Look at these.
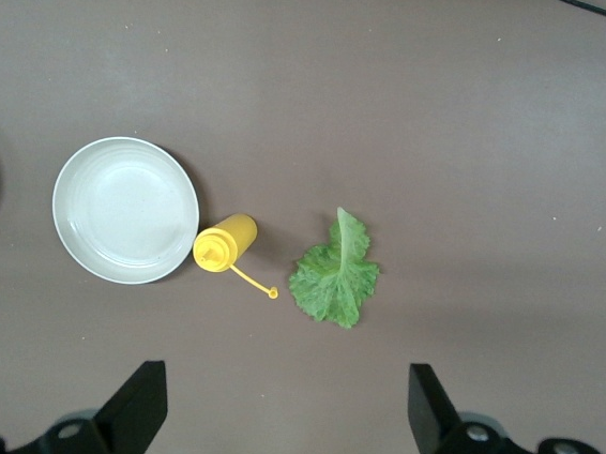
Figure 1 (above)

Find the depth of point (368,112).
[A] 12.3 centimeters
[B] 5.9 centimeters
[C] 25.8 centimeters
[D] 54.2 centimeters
[D]
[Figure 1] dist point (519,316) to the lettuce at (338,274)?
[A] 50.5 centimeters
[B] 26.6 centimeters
[B]
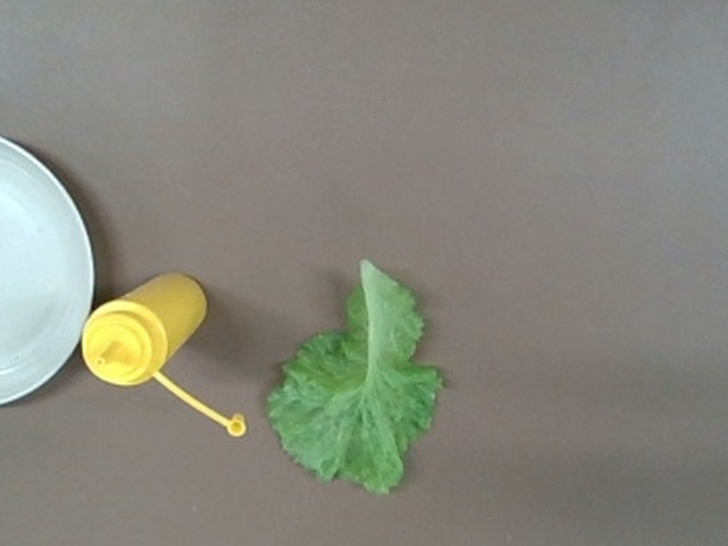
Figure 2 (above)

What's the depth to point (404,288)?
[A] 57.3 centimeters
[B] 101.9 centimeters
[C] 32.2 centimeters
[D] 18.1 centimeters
[A]
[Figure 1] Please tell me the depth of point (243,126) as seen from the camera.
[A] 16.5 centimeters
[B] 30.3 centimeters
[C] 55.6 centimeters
[C]
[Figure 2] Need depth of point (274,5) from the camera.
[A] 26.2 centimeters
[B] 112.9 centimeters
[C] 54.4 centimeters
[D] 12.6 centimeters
[C]
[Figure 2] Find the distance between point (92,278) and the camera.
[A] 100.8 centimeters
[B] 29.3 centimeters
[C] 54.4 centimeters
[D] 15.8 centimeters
[C]
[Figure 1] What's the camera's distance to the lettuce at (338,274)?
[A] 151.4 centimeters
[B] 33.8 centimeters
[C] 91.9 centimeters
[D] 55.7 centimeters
[D]
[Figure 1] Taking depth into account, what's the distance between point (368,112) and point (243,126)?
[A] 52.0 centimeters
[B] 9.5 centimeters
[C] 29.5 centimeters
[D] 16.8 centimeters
[D]
